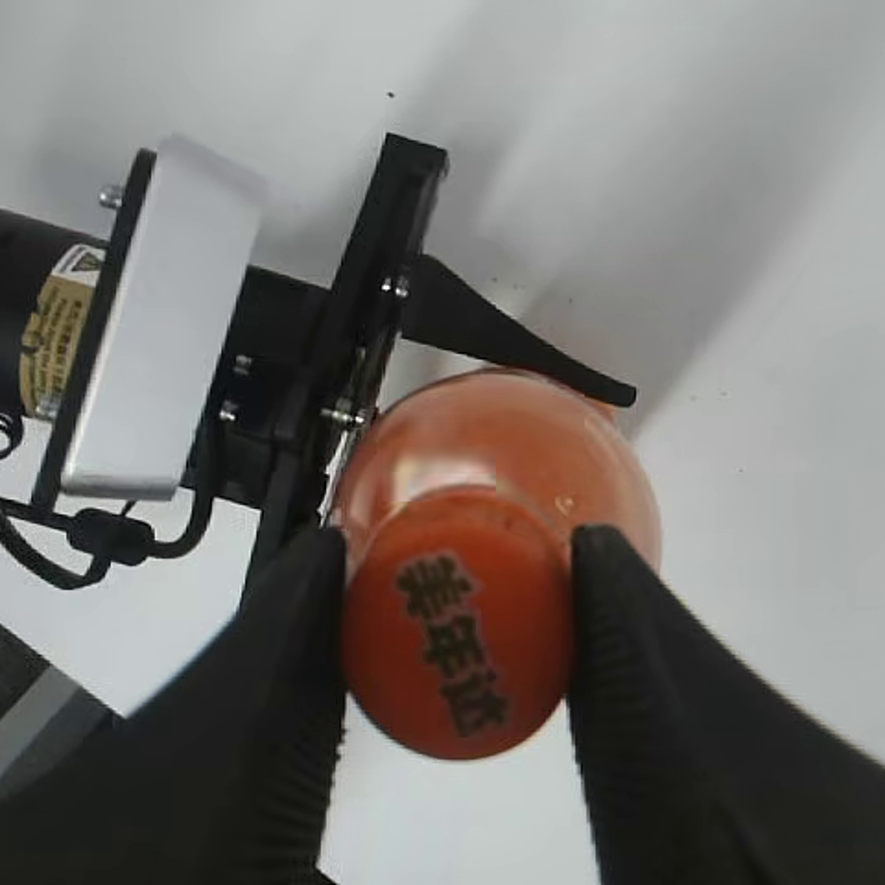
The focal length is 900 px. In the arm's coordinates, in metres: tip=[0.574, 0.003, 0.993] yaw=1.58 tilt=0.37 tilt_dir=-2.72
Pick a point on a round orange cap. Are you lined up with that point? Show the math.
Round orange cap: pixel (458, 646)
Going straight down, the gripper lands at: (462, 598)
Offset right in the picture ≈ 0.002 m
Offset up in the picture ≈ -0.001 m
Picture right, in the arm's axes = (cos(yaw), sin(yaw)) = (cos(1.58), sin(1.58)) = (-0.009, 1.000)
Picture up, in the arm's axes = (-sin(yaw), cos(yaw)) = (-1.000, -0.009)
Move = offset right * picture right + offset up * picture up = 0.002 * (-0.009, 1.000) + (-0.001) * (-1.000, -0.009) = (0.001, 0.002) m
Goal = tip + move = (0.574, 0.003) + (0.001, 0.002) = (0.575, 0.005) m
Distance to move = sqrt(0.001^2 + 0.002^2) = 0.002 m
Lined up (within 0.02 m)? 0.002 < 0.02, so yes
